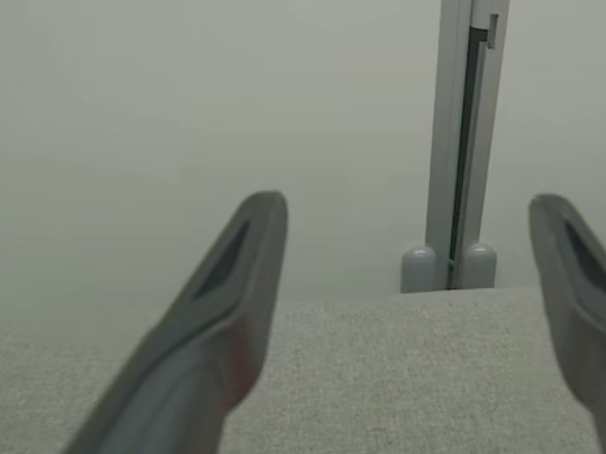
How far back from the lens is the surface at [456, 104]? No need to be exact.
around 63 cm
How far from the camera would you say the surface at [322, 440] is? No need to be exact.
around 31 cm
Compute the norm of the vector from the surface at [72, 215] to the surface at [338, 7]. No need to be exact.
around 34 cm
